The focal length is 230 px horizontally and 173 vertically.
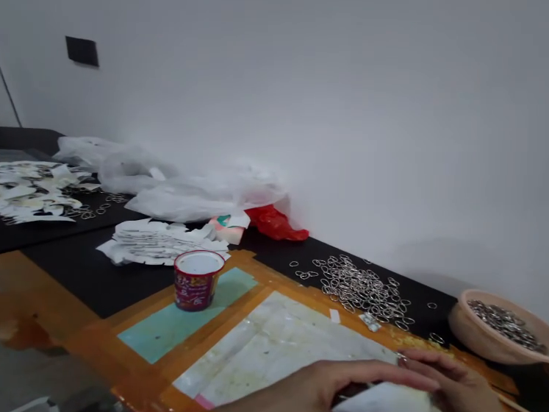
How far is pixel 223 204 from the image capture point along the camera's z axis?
67.4cm

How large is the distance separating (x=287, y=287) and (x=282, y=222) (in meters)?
0.254

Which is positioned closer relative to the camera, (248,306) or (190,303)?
(190,303)

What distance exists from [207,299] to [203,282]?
69 mm

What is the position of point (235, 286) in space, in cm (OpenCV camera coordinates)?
(-7.9, 22.0, 46.1)

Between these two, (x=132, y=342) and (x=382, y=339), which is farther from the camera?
(x=382, y=339)

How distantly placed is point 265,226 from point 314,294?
275 millimetres

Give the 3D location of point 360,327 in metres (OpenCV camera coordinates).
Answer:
(0.168, 0.313, 0.408)

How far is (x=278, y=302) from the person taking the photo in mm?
435

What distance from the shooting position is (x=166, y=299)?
1.318 feet

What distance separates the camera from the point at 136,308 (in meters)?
0.375

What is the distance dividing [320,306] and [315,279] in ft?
0.311

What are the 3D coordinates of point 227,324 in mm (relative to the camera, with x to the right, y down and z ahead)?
(-79, 266, 369)

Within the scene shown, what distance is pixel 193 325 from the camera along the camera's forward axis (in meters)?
0.356

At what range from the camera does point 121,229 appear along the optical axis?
54.7cm

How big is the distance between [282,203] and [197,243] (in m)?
0.333

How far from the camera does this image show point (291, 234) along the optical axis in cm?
66.2

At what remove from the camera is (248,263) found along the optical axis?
21.40 inches

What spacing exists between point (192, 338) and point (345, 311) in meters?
0.295

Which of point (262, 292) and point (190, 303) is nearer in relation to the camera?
point (190, 303)

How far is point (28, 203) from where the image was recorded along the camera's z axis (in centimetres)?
59.4
